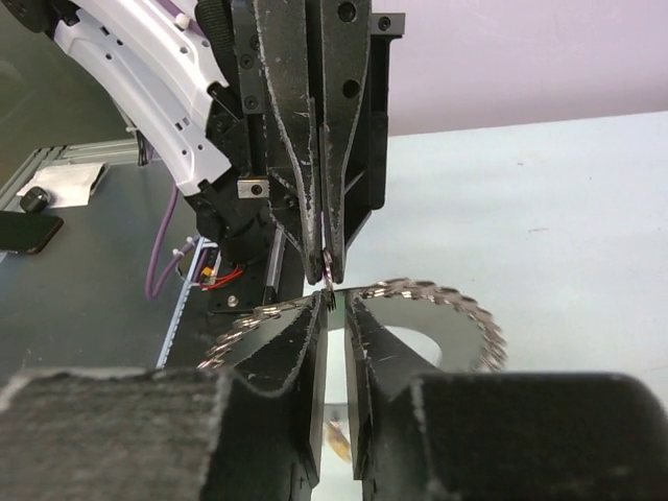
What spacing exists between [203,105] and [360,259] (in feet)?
0.966

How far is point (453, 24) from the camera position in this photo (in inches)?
24.49

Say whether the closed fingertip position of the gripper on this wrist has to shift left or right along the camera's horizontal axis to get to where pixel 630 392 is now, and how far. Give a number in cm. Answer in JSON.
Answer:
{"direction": "right", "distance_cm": 2.5}

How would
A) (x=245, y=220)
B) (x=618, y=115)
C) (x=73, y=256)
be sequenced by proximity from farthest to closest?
(x=618, y=115)
(x=73, y=256)
(x=245, y=220)

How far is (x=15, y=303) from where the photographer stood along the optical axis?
0.587 m

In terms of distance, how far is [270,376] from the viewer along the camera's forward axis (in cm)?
7.5

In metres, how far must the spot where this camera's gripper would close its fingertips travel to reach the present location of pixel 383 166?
0.094

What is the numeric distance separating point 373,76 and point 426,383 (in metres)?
0.203

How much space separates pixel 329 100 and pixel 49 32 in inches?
14.70

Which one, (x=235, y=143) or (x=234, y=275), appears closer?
(x=235, y=143)

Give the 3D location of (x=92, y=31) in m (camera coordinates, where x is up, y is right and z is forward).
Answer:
(0.207, -0.230, 0.377)

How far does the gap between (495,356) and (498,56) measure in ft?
2.110

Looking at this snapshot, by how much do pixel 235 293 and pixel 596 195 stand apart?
1.701ft

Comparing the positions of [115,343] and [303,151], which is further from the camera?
[115,343]

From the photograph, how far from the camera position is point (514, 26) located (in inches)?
24.43

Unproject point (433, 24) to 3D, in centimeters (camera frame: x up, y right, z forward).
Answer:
(35.2, 14.6, 62.3)

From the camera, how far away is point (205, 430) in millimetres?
32

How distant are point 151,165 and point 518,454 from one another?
84.5 centimetres

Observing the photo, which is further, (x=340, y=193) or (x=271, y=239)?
(x=271, y=239)

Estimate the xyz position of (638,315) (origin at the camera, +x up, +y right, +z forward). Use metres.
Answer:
(-0.070, 0.335, 0.452)

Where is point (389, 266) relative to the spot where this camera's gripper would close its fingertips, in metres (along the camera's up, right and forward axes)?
(-0.001, 0.068, 0.390)

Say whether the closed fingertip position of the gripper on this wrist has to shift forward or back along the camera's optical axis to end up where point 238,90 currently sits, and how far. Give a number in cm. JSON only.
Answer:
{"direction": "forward", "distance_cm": 15.9}

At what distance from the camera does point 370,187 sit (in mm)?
213

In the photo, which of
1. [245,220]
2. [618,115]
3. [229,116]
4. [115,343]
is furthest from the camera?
[618,115]

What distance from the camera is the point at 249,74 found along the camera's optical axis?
0.631 feet

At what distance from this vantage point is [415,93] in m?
0.710

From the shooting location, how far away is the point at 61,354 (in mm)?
518
